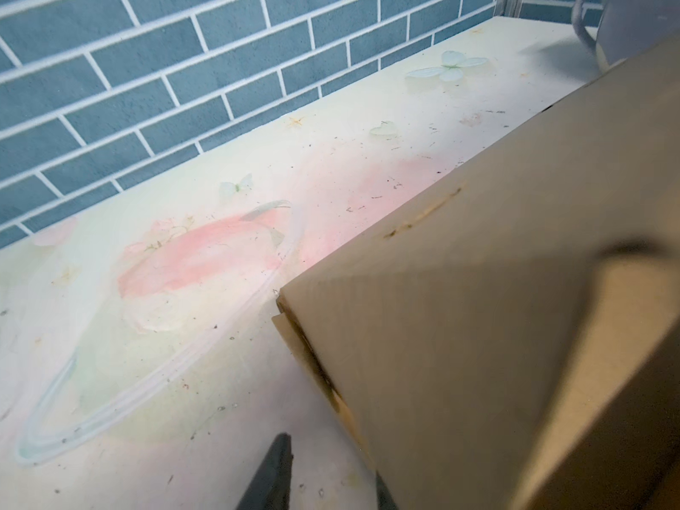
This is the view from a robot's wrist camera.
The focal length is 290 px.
Operator: How far does the camera sit from the point at x=217, y=446?
Robot: approx. 16.5 centimeters
Operator: camera distance: the point at x=66, y=302 less than the point at x=182, y=335?
Robot: no
Operator: How far is the point at x=479, y=112 from me, looking through this camera?
Robot: approx. 37.3 centimeters
Operator: What's the camera's distance to the point at x=9, y=312?
Robot: approx. 26.9 centimeters
Operator: Depth estimate for the point at x=253, y=29, please.
Robot: approx. 40.8 centimeters
Operator: What's the 3D distance the point at x=35, y=116 to the point at x=66, y=302?
Robot: approx. 22.0 centimeters
Operator: i need the depth for the point at x=35, y=116
Robot: approx. 33.0 centimeters
Operator: Measure the straight-line distance from the point at x=253, y=29 to the point at x=479, y=112.
Robot: approx. 31.7 centimeters
